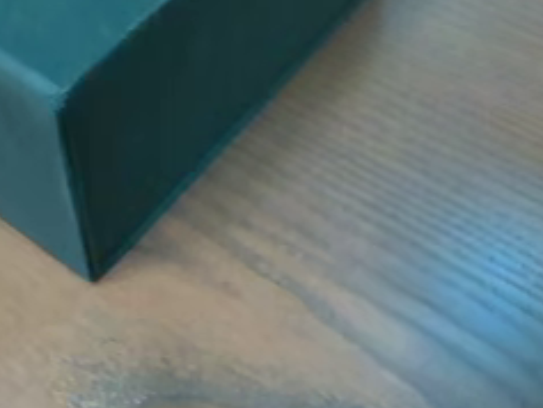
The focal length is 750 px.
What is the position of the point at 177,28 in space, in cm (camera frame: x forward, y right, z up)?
(17.4, -2.2, 4.1)

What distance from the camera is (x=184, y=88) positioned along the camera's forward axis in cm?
19.4

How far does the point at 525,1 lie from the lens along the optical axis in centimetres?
29.8

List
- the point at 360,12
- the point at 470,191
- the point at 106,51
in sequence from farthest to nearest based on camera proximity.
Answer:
the point at 360,12 > the point at 470,191 > the point at 106,51

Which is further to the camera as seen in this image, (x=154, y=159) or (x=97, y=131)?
(x=154, y=159)

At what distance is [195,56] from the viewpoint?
190 mm

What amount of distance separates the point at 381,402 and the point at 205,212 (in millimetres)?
76

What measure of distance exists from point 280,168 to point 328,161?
0.053 ft

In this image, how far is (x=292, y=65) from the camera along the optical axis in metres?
0.263

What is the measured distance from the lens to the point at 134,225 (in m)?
0.214

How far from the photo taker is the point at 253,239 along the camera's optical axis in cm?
22.7

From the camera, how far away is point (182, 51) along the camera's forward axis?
0.594 ft

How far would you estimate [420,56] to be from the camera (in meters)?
0.276

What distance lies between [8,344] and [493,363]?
13.5 centimetres

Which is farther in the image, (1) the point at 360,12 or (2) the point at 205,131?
(1) the point at 360,12

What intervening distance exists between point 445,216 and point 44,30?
0.453ft

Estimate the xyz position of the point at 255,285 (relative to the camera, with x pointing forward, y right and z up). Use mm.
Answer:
(219, -5, -24)

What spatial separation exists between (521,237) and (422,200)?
0.031 metres

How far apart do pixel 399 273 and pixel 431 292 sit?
0.41 inches

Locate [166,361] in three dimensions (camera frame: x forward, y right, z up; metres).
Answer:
(0.203, -0.029, -0.043)

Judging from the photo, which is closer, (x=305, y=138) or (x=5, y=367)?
(x=5, y=367)

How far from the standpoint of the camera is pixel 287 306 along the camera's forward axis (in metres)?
0.216

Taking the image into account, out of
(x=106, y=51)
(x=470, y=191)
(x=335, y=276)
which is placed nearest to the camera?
(x=106, y=51)
